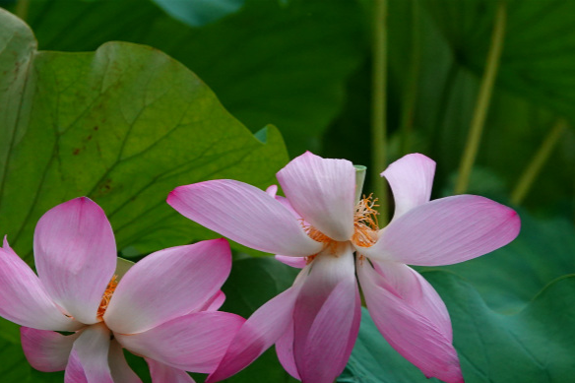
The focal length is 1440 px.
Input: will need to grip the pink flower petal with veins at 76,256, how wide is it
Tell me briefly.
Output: 1.9 in or so.
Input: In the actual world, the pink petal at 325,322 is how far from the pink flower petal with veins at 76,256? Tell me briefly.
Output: Somewhere around 6.2 in.
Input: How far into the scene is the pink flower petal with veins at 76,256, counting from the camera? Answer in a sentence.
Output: The depth is 34.5 in.
